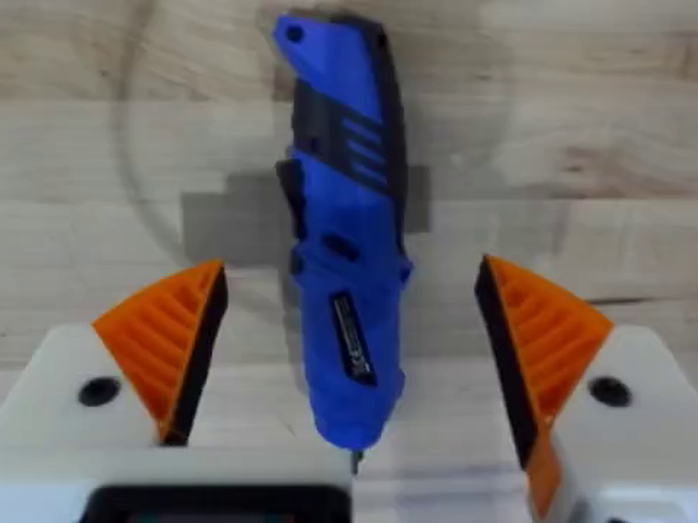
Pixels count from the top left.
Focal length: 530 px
[request] need distance the screwdriver at [349, 173] to the spot at [259, 257]
Tell me briefly.
[reply] 3.0 in or so.
[request] Looking at this photo, what's the depth of the screwdriver at [349, 173]? Tell me briefly.
[reply] I'd say 8.3 in.
[request] closest to cam between the spot at [181, 77] and the spot at [519, 233]? Tell me briefly.
[reply] I'd say the spot at [181, 77].
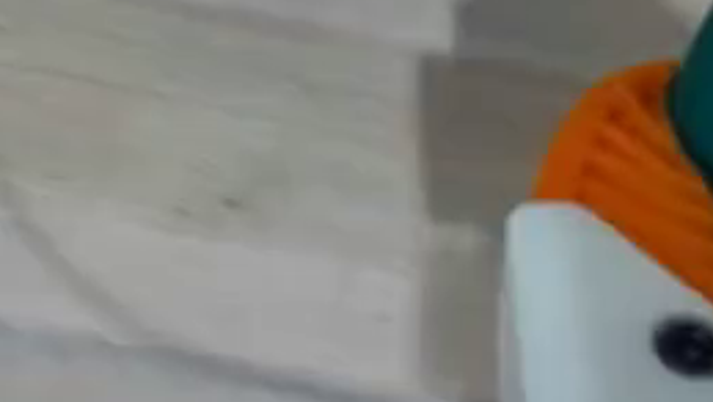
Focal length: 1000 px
[request] need distance the spot at [56, 180] to the spot at [39, 64]
Tell me briefly.
[reply] 1.8 in or so.
[request] Looking at this photo, what's the depth of the spot at [317, 26]? Tell me briefly.
[reply] I'd say 15.3 in.
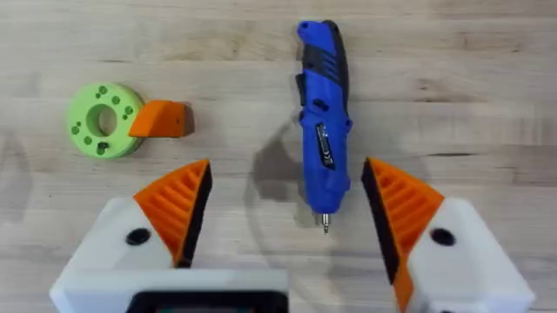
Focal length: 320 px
[request] need distance the spot at [216, 17] to the screwdriver at [322, 117]
Tell me briefly.
[reply] 6.9 in or so.
[request] Looking at this photo, what's the depth of the screwdriver at [322, 117]? Tell me briefly.
[reply] I'd say 12.7 in.
